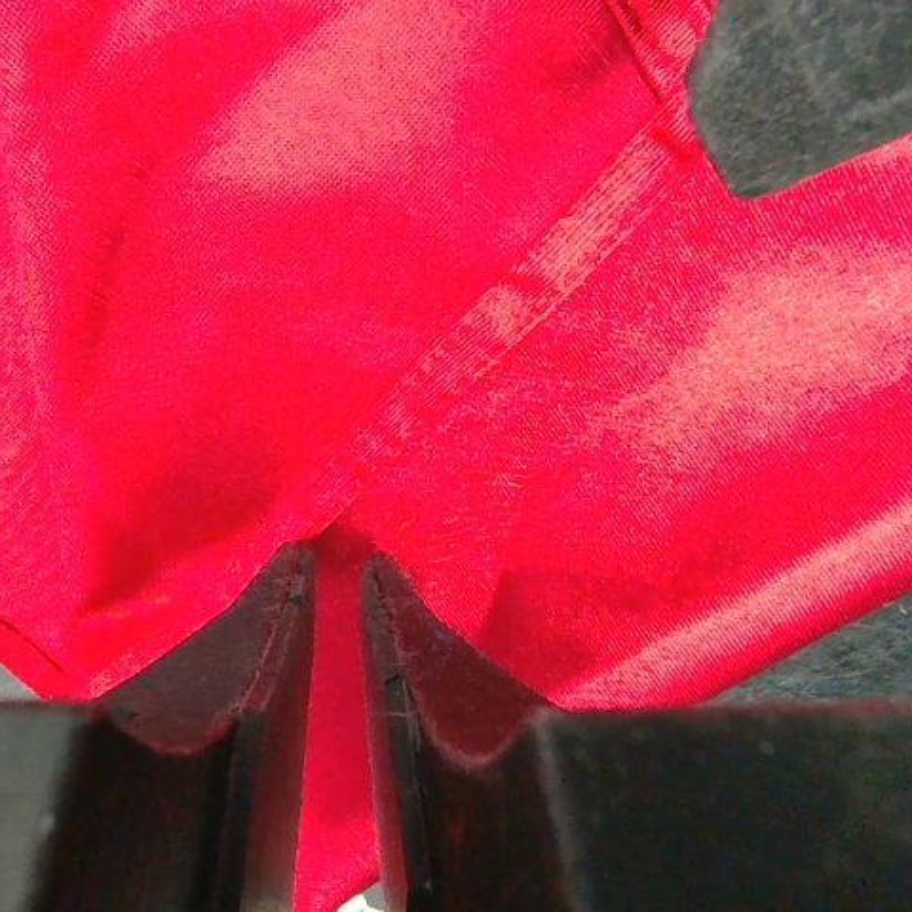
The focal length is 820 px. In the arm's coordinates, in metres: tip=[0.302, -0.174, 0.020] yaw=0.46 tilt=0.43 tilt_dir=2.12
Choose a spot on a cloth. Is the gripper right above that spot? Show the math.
Cloth: pixel (145, 285)
Spot straight below the gripper: (334, 547)
Offset right in the image: about -0.031 m
Offset up in the image: about 0.049 m
Image right, in the arm's axes = (cos(yaw), sin(yaw)) = (cos(0.46), sin(0.46)) = (0.896, 0.444)
Image up, in the arm's axes = (-sin(yaw), cos(yaw)) = (-0.444, 0.896)
Move = offset right * image right + offset up * image up = -0.031 * (0.896, 0.444) + 0.049 * (-0.444, 0.896) = (-0.050, 0.030) m
New position = tip + move = (0.302, -0.174) + (-0.050, 0.030) = (0.252, -0.144) m
Length of the move = sqrt((-0.050)^2 + 0.030^2) = 0.058 m
Lined up (within 0.02 m)? 0.058 >= 0.02, so no
